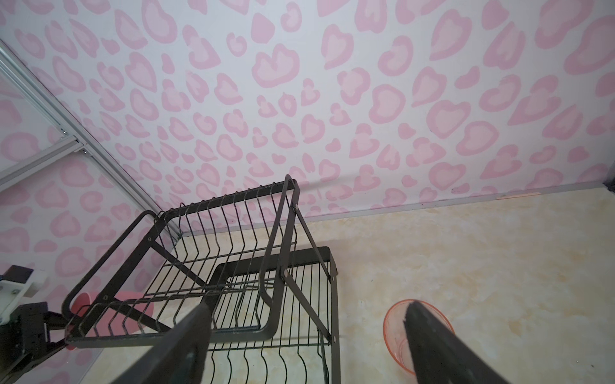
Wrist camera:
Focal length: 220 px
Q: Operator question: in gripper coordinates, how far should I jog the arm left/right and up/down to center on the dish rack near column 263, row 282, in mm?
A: left: 35 millimeters; down: 61 millimeters
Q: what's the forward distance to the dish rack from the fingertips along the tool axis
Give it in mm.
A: 73 millimeters
